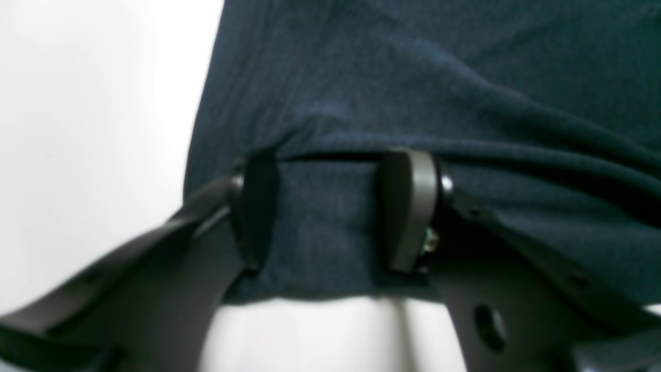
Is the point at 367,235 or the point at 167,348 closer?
the point at 167,348

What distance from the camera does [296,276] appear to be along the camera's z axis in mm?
107

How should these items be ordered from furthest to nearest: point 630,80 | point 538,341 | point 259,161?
point 630,80 > point 259,161 > point 538,341

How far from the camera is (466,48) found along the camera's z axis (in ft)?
0.428

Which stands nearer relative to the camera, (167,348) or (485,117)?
(167,348)

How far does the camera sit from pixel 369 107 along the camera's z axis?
4.55 inches

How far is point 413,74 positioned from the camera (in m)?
0.118

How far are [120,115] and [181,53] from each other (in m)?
0.035

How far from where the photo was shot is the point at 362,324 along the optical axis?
0.108m

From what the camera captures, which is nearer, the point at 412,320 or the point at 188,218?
the point at 188,218

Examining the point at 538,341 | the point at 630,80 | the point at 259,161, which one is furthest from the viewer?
the point at 630,80

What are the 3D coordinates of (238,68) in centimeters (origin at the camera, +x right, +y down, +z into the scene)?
(-3.9, -5.0, 12.2)

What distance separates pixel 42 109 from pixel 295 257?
0.116m

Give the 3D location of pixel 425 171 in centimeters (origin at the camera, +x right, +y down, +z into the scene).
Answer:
(2.7, -0.4, 8.0)

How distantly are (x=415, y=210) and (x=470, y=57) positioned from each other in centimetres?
9.2

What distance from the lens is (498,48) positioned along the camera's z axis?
0.427 feet

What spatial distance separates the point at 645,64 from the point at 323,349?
0.189 metres

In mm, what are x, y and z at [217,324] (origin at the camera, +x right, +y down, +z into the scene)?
(-42, 52, 107)

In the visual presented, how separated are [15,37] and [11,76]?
17 mm

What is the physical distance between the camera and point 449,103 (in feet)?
0.382

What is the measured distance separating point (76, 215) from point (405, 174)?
12.2cm

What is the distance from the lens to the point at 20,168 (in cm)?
10.9

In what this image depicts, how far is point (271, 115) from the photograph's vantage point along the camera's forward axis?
120 millimetres
